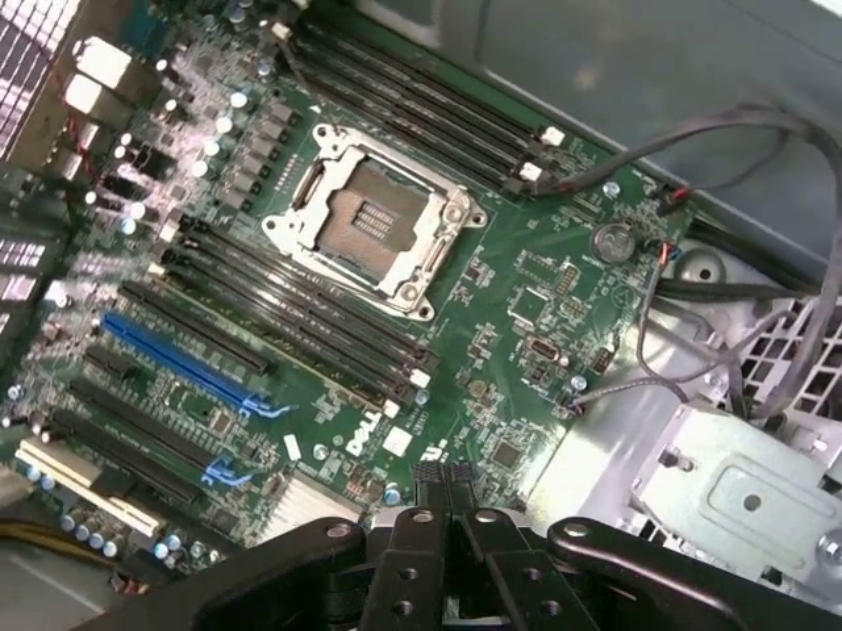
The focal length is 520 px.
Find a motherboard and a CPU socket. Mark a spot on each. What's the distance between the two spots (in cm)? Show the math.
Motherboard: pixel (317, 292), depth: about 27.4 cm
CPU socket: pixel (372, 222), depth: about 27.4 cm
Gap in the image plane: about 4.7 cm
Depth gap = 27.4 - 27.4 = 0.0 cm
Total distance = sqrt(gap in the image plane^2 + depth gap^2) = sqrt(4.7^2 + 0.0^2) = 4.7 cm
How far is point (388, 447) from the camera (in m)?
0.278
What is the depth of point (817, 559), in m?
0.191
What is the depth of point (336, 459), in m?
0.280
